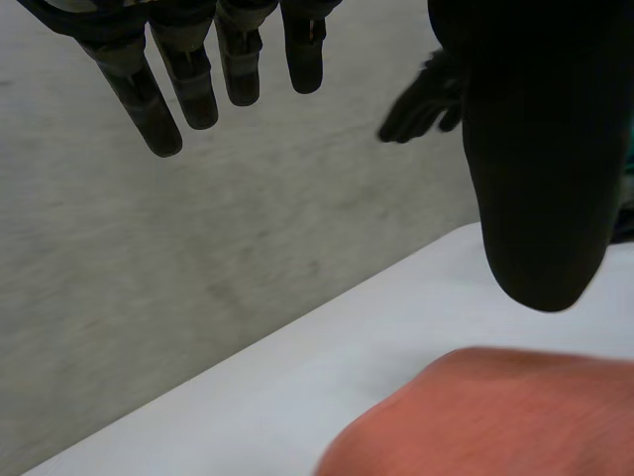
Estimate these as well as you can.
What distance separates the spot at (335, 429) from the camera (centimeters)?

approx. 34.3 centimeters

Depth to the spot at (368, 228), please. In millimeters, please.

approx. 818 millimeters

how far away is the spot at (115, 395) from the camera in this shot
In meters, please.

approx. 0.561 meters

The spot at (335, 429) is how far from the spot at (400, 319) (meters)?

approx. 0.216 meters

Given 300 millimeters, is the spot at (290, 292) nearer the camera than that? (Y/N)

N

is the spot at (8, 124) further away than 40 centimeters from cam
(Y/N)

Y

